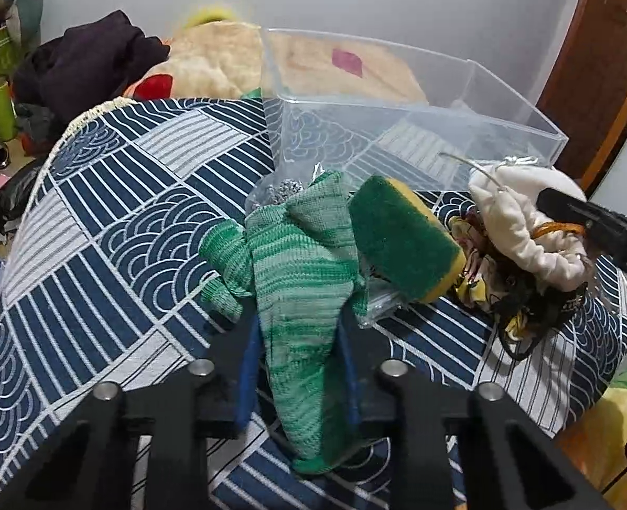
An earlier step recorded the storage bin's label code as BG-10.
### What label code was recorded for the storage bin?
BG-10

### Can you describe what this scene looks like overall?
A surface covered with a navy and white patterned cloth holds several household items, including a green knitted item, a sponge, a bunch of fabric hair ties and a clear plastic bin. Dark gripper jaws reach in from the bottom, and another dark gripper comes in from the right. A light wall, some bedding and a brown wooden panel are in the background.

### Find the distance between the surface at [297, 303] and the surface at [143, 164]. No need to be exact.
around 17cm

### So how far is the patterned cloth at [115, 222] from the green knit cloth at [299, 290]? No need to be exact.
around 14cm

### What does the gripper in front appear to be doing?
It appears to be handling the green knitted item among the things on the patterned cloth.

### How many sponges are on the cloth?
There is one sponge.

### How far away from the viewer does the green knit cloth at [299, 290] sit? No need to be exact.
around 11cm

